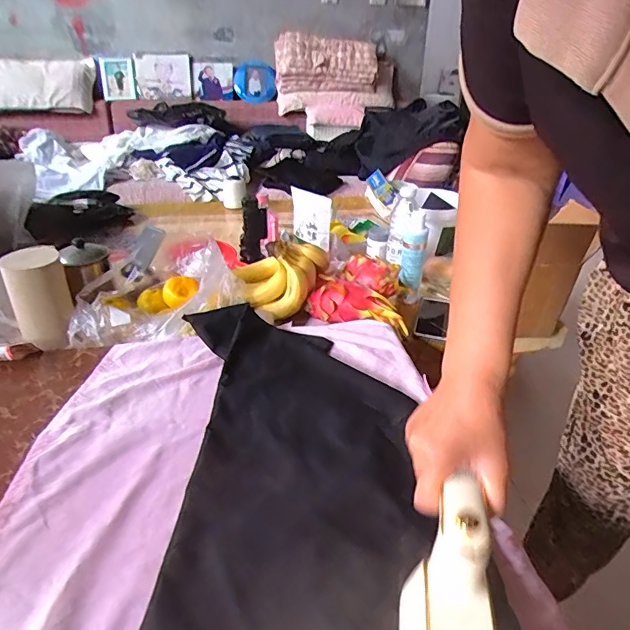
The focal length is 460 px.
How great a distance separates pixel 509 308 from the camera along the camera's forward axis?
0.389m

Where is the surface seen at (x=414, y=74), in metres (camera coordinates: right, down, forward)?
(0.531, -1.282, 2.422)

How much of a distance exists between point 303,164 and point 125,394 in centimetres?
174.5

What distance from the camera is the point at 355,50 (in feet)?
8.039

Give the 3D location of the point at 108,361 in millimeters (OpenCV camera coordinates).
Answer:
(-314, 71, 693)

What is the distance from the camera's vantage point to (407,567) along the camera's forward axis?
0.416 m

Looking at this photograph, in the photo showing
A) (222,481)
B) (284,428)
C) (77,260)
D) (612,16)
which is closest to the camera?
(612,16)

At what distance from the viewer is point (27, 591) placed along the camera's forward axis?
0.405 meters

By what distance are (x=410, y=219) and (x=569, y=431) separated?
464 mm

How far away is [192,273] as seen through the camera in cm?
86.5

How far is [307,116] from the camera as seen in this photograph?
241.5 cm

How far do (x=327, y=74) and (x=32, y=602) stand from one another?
2.543 m

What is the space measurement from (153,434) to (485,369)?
405 mm

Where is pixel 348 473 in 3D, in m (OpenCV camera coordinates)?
(0.037, 0.176, 0.506)

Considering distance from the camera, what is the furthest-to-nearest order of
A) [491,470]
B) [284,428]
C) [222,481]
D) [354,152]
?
[354,152]
[284,428]
[222,481]
[491,470]

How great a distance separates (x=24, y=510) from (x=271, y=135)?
2121 millimetres

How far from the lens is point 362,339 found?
753 mm

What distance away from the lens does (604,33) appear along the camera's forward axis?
165 millimetres

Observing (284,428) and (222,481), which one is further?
(284,428)

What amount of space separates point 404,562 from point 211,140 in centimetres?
204.4

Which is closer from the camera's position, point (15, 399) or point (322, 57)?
point (15, 399)

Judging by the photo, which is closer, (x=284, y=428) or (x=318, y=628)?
(x=318, y=628)

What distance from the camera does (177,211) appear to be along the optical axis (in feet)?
4.681
